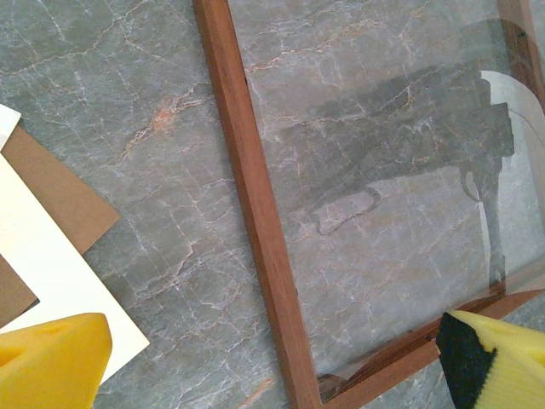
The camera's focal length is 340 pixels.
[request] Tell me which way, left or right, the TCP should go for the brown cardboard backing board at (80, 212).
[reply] Left
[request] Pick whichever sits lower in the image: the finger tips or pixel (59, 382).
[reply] Pixel (59, 382)
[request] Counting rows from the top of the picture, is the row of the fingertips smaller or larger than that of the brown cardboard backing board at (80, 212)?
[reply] Larger
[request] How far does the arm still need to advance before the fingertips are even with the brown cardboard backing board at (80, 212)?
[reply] 3.0 in
